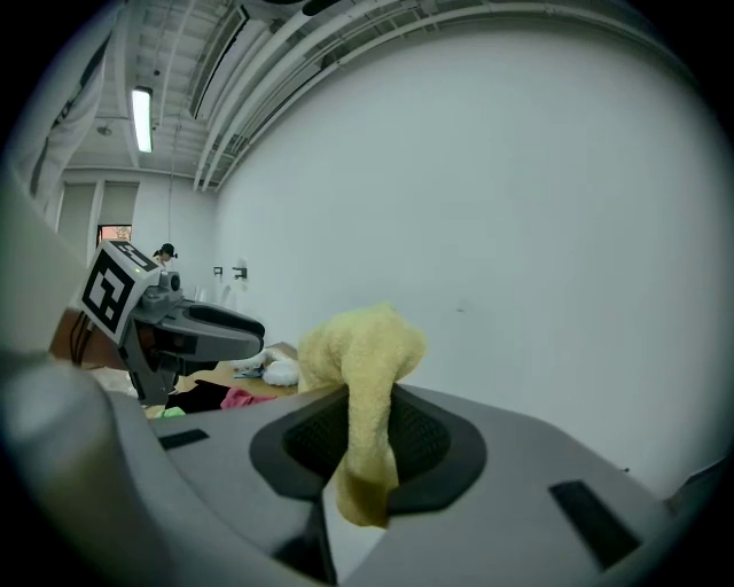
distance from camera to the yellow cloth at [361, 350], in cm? 9.5 cm from the camera.
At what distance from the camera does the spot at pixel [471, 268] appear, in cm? About 48.0 cm.
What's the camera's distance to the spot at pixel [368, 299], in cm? Approximately 69.8 cm.
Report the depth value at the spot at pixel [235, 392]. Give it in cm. About 51.3 cm.
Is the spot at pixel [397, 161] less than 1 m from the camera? Yes.
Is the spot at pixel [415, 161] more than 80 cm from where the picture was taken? No.
